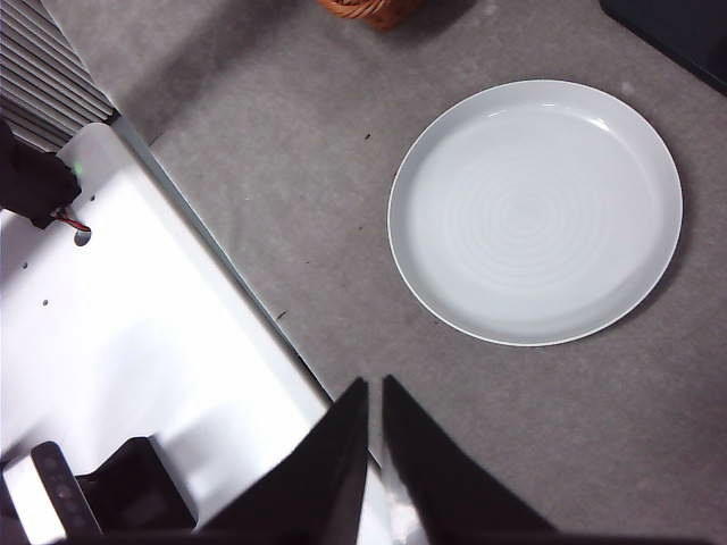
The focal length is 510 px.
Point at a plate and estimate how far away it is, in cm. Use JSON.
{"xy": [536, 199], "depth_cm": 35.3}
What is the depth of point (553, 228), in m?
0.344
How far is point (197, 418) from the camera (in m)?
0.396
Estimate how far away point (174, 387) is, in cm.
40.9
